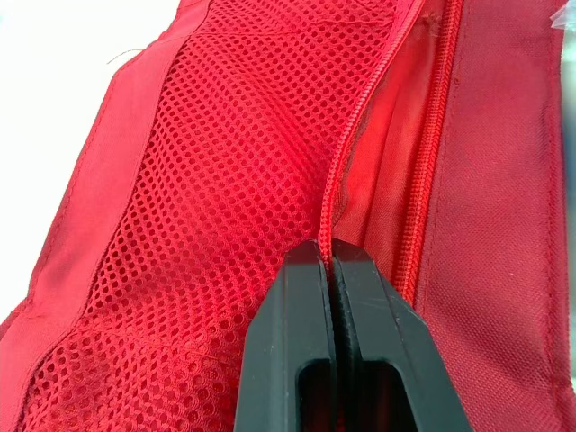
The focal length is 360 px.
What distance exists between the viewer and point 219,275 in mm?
105

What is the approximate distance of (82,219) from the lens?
157mm

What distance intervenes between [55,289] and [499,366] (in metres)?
0.154

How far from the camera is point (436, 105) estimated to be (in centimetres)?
11.4

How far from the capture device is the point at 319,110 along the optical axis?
0.409 feet

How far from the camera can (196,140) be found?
132 millimetres

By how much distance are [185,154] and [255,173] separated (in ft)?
0.110

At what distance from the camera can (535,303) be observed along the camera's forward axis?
0.088 m

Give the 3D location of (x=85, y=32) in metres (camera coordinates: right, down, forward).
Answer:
(-0.154, -0.138, 0.263)

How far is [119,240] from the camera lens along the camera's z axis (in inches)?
5.04

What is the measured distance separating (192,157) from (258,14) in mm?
76

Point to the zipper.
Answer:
[354, 115]

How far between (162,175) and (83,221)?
0.171 ft

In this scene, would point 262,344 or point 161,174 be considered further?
point 161,174

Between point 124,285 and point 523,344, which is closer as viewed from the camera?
point 523,344

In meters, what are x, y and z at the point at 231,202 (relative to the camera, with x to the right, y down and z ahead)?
(-0.019, -0.004, 0.117)

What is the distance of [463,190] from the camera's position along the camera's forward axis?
10.7cm

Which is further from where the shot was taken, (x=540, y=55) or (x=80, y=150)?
(x=80, y=150)
